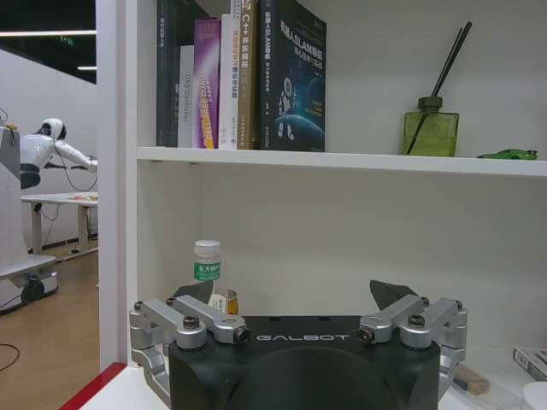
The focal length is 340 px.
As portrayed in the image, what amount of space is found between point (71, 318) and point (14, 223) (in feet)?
2.641

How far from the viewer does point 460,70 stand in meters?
0.605

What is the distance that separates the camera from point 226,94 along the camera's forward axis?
50.9 centimetres

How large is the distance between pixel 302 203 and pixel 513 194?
38.9cm

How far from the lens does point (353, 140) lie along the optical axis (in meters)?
0.650

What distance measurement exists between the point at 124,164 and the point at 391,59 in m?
0.516

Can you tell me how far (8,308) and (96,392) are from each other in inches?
91.34

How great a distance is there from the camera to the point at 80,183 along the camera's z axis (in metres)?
4.461

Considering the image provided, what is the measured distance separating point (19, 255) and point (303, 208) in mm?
2651

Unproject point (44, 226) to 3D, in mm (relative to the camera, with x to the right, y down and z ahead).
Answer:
(-2755, 204, 3976)

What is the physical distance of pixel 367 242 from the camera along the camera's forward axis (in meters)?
0.670

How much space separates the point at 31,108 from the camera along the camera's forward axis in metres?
3.800

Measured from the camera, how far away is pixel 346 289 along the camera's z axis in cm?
68.7

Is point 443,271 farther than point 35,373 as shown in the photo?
No

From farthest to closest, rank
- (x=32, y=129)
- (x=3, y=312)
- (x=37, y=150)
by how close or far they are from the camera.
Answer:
(x=32, y=129) > (x=37, y=150) > (x=3, y=312)

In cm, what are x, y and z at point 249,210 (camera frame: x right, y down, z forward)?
(-5.5, 0.2, 70.9)

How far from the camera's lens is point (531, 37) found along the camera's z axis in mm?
578

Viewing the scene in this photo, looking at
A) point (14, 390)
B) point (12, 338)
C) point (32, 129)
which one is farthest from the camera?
point (32, 129)

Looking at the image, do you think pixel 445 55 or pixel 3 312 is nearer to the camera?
pixel 445 55

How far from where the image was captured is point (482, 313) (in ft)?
2.104

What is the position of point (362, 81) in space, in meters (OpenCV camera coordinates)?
(0.166, -0.243, 0.636)

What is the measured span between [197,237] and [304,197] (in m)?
0.236

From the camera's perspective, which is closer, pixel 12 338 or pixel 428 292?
pixel 428 292
